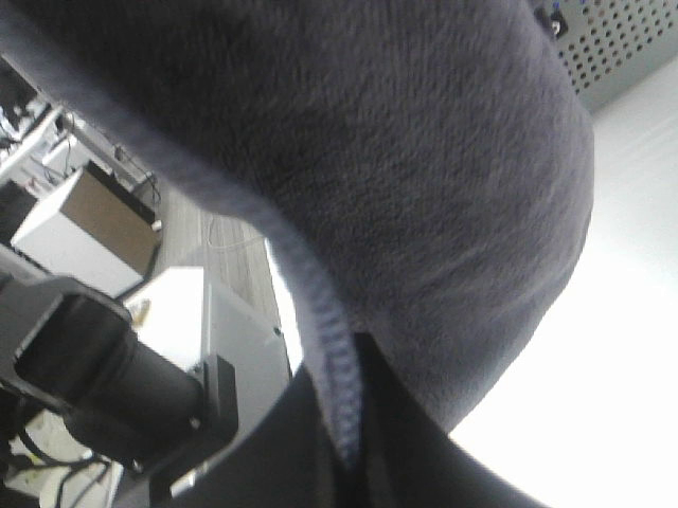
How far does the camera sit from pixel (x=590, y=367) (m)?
0.335 m
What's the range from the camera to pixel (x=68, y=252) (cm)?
228.1 cm
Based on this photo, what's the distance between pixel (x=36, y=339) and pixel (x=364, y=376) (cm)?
36.4 cm
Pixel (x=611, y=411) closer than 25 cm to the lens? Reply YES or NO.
NO
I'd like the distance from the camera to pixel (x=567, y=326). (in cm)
36.2 cm
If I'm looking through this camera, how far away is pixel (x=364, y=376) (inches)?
3.8 in
